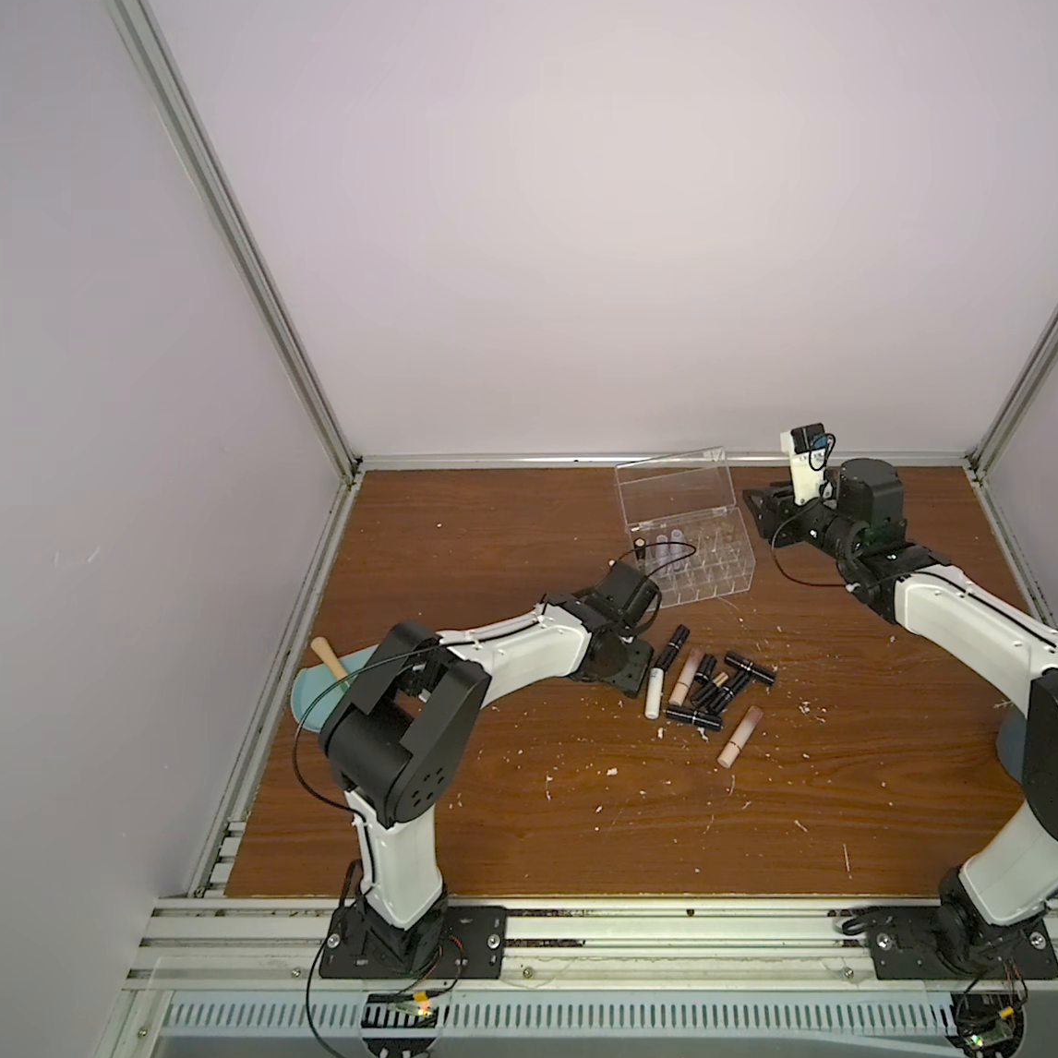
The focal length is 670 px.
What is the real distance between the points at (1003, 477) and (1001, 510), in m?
0.062
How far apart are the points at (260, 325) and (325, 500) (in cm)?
34.2
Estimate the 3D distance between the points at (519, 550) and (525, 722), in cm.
30.3
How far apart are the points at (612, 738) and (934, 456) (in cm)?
83.8
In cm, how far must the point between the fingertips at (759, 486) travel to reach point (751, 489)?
3.6
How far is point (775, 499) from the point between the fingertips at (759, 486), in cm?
10.5
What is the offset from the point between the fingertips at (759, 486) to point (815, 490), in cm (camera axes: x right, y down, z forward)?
4.8, 0.9, -9.7
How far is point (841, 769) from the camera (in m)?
0.877
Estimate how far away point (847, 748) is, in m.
0.899
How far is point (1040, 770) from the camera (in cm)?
49.1
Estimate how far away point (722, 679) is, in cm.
94.3
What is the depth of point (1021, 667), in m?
0.510
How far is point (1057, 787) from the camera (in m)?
0.477
